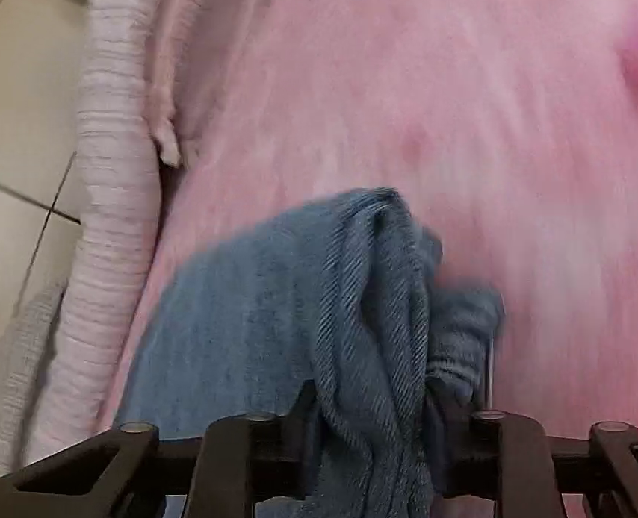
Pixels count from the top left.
depth to the jeans near (374, 336): 0.128 metres
Distance (pixel (46, 323), the jeans near (374, 336)): 0.957 metres
depth reading for the long striped pillow near (113, 156): 0.803 metres
nearest pick (pixel (546, 330), the fluffy pink blanket near (524, 111)): Pixel (546, 330)
camera range to pixel (599, 232): 0.155 metres
depth of pixel (184, 89): 0.868 metres
